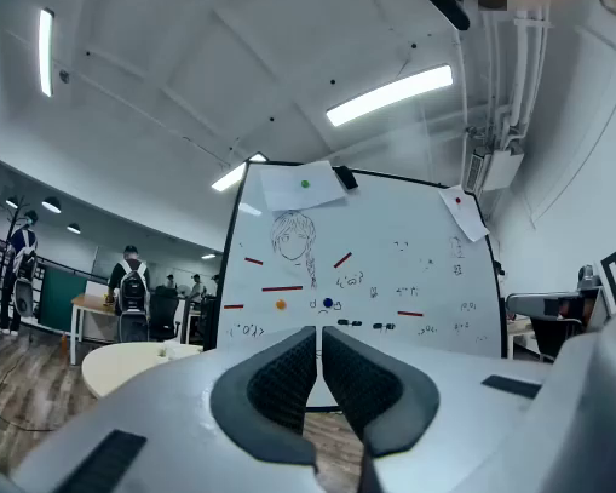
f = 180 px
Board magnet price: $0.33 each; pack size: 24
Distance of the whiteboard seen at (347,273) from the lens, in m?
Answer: 0.60 m
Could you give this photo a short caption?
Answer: Robot gripper facing a whiteboard
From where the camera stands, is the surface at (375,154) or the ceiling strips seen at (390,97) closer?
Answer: the ceiling strips seen at (390,97)
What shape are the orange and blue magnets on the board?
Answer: Round
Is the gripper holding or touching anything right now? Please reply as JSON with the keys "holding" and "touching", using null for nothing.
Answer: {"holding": null, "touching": null}
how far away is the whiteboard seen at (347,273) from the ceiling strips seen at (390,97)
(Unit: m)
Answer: 1.66 m
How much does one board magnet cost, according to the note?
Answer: One board magnet costs $0.33.
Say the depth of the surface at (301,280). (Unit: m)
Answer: 0.58 m
